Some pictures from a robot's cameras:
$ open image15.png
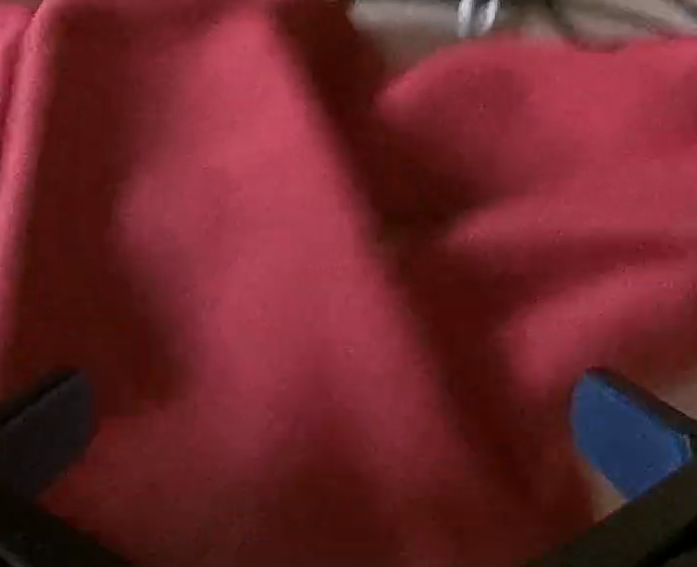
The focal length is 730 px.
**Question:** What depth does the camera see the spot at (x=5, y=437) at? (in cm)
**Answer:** 9.6

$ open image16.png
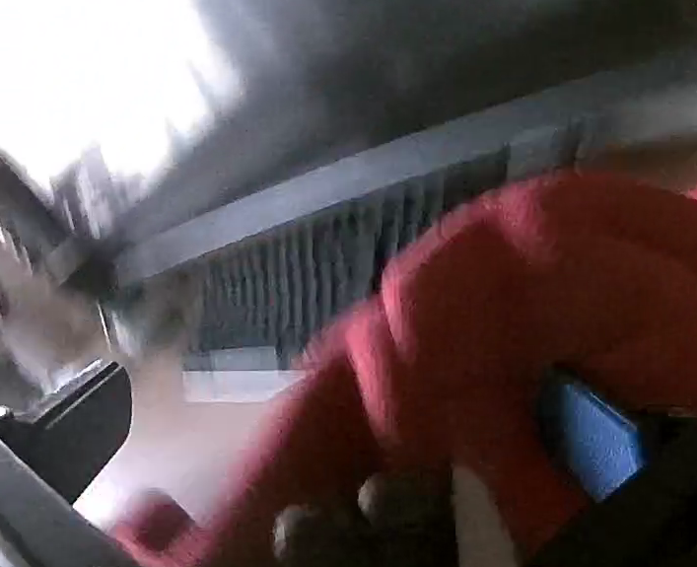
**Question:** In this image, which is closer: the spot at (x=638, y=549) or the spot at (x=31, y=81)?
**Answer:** spot at (x=638, y=549)

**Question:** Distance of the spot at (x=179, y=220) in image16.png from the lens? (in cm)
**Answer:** 63.9

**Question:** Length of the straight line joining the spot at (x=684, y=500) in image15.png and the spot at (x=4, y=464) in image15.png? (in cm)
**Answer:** 8.7

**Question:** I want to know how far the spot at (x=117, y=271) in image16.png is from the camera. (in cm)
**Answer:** 78.5

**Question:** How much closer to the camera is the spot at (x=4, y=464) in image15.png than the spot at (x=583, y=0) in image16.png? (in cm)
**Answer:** 20.7

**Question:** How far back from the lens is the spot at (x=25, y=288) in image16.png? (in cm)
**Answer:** 93.2

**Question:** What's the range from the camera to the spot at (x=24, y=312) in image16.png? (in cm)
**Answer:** 94.3

